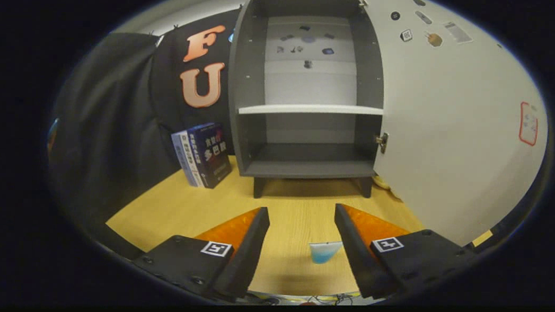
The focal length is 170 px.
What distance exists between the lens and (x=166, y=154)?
1042mm

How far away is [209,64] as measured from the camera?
825 millimetres

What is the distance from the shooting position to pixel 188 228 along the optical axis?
0.457 meters

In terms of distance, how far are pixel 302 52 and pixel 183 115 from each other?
845 mm

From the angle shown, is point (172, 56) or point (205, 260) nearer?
point (205, 260)

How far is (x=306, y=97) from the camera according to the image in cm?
69.5

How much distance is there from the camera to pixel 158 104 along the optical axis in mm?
939

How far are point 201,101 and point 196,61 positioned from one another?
0.298 metres

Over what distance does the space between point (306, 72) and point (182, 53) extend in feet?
2.767

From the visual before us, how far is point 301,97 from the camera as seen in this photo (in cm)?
69.8

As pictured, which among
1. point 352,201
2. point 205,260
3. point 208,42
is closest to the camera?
point 205,260

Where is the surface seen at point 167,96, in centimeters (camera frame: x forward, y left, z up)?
(92.2, 75.1, 43.9)

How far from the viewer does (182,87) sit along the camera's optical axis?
0.905 metres

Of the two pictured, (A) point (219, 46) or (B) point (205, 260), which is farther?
(A) point (219, 46)

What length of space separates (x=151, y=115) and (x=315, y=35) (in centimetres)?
111.4

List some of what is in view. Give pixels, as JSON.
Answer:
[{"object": "cabinet", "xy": [306, 85]}, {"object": "worktop", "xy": [294, 202]}, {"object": "stickers", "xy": [328, 52]}]

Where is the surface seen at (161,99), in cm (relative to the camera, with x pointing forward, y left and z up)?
(93.1, 80.8, 42.0)

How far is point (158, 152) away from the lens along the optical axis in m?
0.979
